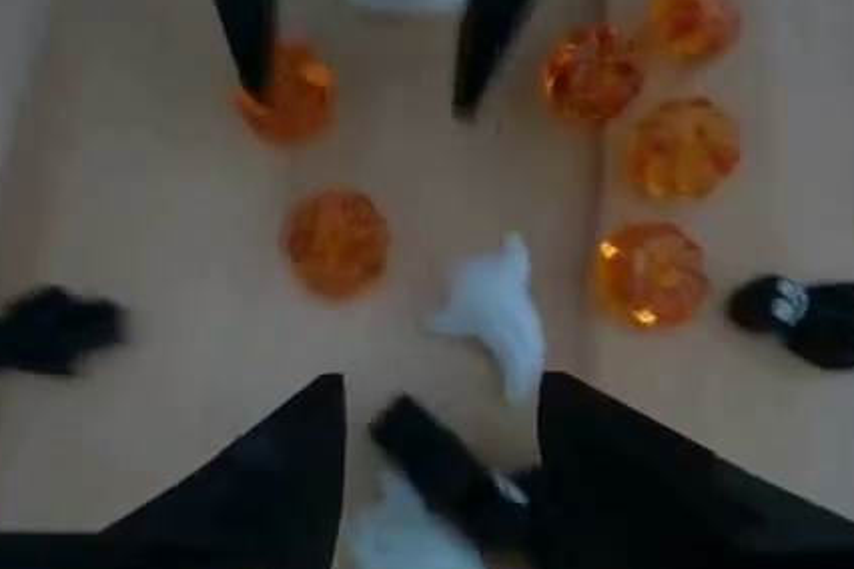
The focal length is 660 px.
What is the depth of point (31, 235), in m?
0.15
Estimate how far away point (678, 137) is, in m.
0.14
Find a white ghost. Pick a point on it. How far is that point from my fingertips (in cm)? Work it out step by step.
Where the fingertips would meet: at (437, 400), depth: about 10.9 cm
White ghost: at (413, 553), depth: about 13.0 cm
Forward = object depth - fingertip depth = 13.0 - 10.9 = 2.1 cm
Right of the fingertips: about -0.3 cm
Down from the fingertips: about 3.4 cm
Distance = sqrt(forward^2 + right^2 + down^2) = sqrt(2.1^2 + (-0.3)^2 + 3.4^2) = 4.0 cm
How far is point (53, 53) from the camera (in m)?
0.16
